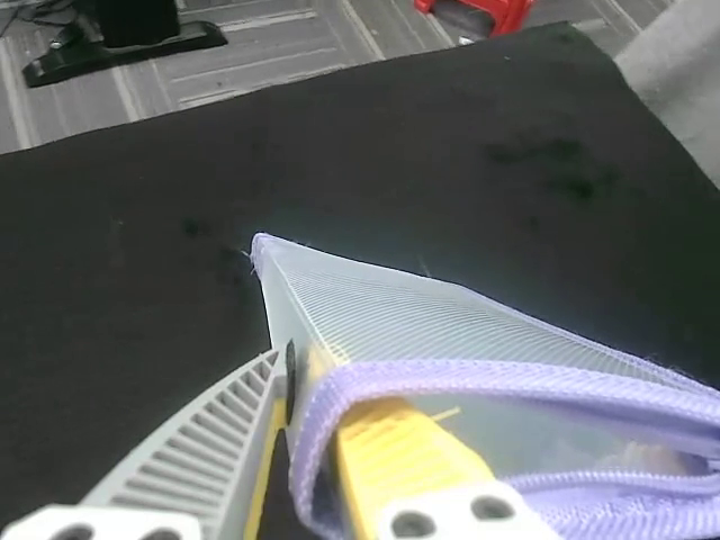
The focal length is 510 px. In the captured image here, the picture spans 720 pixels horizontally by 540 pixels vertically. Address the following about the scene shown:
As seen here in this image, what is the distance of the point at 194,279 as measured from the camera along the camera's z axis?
0.298m

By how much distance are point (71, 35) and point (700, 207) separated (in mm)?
1275

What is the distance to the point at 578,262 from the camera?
0.339m

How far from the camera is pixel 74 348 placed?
0.273m

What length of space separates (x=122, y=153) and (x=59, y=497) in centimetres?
19.8

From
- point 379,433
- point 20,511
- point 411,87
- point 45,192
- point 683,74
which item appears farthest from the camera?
point 683,74

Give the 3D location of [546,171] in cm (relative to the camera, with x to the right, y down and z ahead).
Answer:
(14.5, -6.6, 37.2)

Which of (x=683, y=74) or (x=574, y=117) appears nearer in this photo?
(x=574, y=117)

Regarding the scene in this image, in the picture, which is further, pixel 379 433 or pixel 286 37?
pixel 286 37

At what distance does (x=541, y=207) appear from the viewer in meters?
0.356

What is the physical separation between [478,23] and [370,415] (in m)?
1.597

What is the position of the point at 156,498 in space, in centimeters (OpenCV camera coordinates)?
(-2.8, 3.5, 7.7)

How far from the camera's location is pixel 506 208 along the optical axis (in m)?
0.352

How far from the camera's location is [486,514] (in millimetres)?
73

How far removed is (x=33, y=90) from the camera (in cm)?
111.2

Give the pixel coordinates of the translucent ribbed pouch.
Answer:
[450, 326]

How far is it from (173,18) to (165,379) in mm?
1136

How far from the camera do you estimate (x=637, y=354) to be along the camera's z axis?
0.315 m
